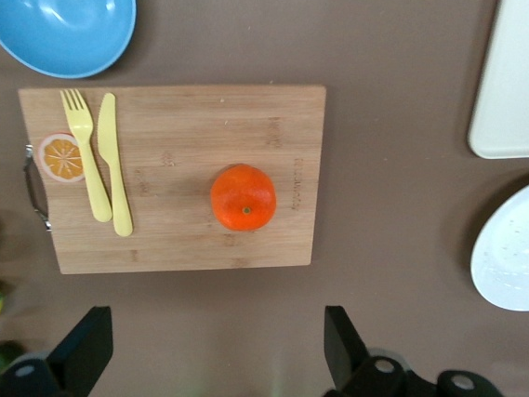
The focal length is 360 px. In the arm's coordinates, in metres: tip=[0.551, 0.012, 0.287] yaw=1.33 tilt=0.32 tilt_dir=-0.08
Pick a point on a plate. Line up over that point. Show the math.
Plate: pixel (58, 8)
Where the gripper would land: (218, 139)
Offset right in the picture ≈ -0.150 m
Offset up in the picture ≈ 0.139 m
Picture right, in the arm's axes = (cos(yaw), sin(yaw)) = (cos(1.33), sin(1.33)) = (0.238, 0.971)
Picture up, in the arm's axes = (-sin(yaw), cos(yaw)) = (-0.971, 0.238)
Move = offset right × picture right + offset up × picture up = -0.150 × (0.238, 0.971) + 0.139 × (-0.971, 0.238) = (-0.171, -0.113) m
New position = tip + move = (0.551, 0.012) + (-0.171, -0.113) = (0.380, -0.101) m
Distance to move = √((-0.171)² + (-0.113)²) = 0.205 m
Lined up before the move (within 0.02 m)? 0.205 ≥ 0.02, so no
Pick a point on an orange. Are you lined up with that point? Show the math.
Orange: pixel (242, 192)
Where the gripper would land: (218, 139)
Offset right in the picture ≈ 0.022 m
Offset up in the picture ≈ -0.043 m
Picture right, in the arm's axes = (cos(yaw), sin(yaw)) = (cos(1.33), sin(1.33)) = (0.238, 0.971)
Picture up, in the arm's axes = (-sin(yaw), cos(yaw)) = (-0.971, 0.238)
Move = offset right × picture right + offset up × picture up = 0.022 × (0.238, 0.971) + (-0.043) × (-0.971, 0.238) = (0.047, 0.011) m
New position = tip + move = (0.551, 0.012) + (0.047, 0.011) = (0.598, 0.023) m
Distance to move = √(0.047² + 0.011²) = 0.048 m
Lined up (within 0.02 m)? 0.048 ≥ 0.02, so no
